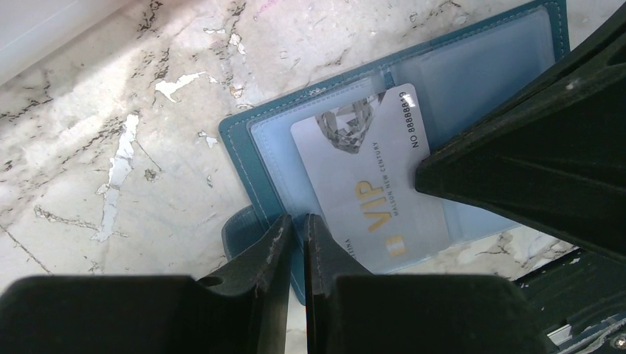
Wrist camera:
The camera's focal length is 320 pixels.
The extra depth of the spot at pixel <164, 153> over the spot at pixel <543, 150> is 3.5 cm.
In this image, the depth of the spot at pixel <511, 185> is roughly 11.6 cm.
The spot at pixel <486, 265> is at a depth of 18.6 cm.
